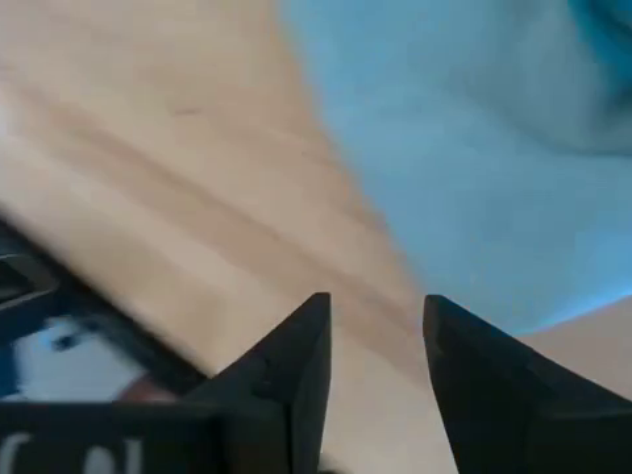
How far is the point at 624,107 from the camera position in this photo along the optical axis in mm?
122

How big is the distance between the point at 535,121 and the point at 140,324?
0.232 meters

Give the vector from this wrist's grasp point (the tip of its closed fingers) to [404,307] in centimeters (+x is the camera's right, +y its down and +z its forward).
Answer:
(1.9, 1.0, 6.3)

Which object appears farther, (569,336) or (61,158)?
(61,158)

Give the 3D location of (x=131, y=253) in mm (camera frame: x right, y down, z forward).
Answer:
(-104, 9, 248)

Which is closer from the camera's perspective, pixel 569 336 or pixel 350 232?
pixel 569 336

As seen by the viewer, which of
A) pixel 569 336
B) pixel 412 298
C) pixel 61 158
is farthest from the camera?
pixel 61 158

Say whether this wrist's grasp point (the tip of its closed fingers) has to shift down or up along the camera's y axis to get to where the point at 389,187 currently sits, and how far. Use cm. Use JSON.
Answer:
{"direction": "up", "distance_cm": 3.8}

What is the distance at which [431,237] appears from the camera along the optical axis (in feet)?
0.526

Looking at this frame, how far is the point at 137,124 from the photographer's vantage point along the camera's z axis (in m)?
0.224

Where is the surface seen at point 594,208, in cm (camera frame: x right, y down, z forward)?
(9.0, -0.9, 13.2)

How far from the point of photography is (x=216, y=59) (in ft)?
0.628

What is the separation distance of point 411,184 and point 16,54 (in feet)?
0.821

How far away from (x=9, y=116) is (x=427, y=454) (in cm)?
30.8

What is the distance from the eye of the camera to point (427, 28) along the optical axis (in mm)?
146

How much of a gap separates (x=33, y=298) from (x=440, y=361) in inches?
9.84

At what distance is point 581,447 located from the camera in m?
0.047

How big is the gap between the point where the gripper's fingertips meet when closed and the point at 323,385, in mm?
28

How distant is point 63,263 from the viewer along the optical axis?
28.3 centimetres

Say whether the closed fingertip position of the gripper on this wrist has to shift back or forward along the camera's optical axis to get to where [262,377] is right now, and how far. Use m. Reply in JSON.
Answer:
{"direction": "back", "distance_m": 0.045}

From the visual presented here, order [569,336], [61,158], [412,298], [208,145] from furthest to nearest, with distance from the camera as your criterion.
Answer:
1. [61,158]
2. [208,145]
3. [412,298]
4. [569,336]

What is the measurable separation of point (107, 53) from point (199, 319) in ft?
0.475

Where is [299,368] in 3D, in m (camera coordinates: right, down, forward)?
(-0.002, 0.020, 0.066)

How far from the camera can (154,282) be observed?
24.3 centimetres

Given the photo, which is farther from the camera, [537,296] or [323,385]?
[537,296]

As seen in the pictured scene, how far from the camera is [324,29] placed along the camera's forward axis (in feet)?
0.538

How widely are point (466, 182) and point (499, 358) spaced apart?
94 mm
